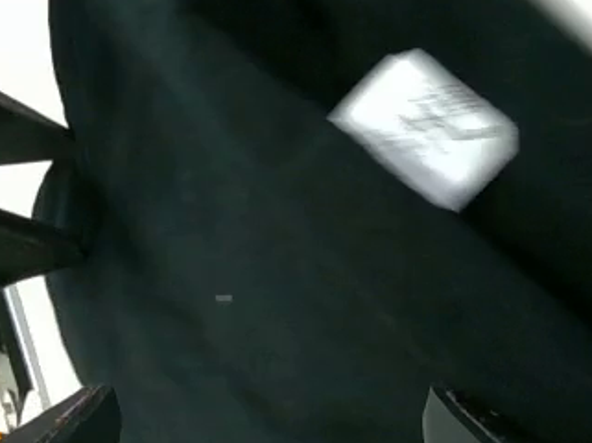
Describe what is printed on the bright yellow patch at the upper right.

The patch at the upper right is white rather than yellow, and its grey markings are too blurred to read.

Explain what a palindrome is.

A palindrome is a word or phrase that reads the same forwards and backwards, such as "level".

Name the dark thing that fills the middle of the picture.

A dark piece of fabric

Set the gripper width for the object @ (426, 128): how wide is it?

2.4 cm

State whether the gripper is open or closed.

It looks open

